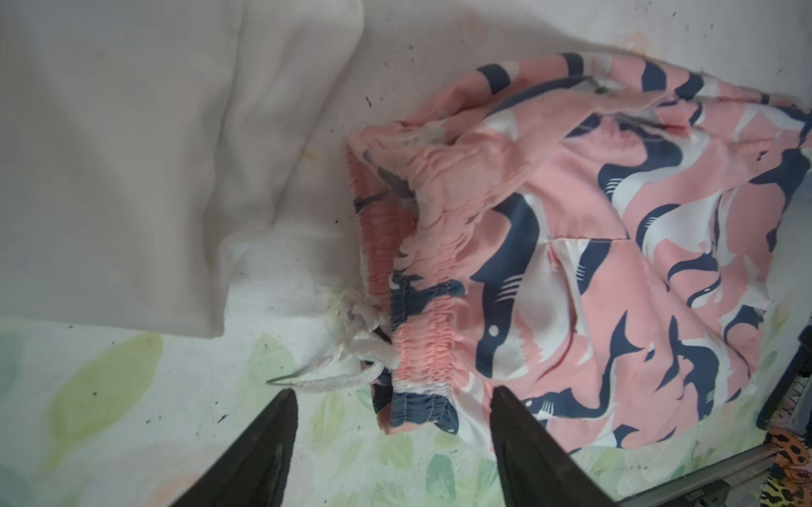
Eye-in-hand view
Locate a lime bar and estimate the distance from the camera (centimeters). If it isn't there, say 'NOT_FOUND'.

NOT_FOUND

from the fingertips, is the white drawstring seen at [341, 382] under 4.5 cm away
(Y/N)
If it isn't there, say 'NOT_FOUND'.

N

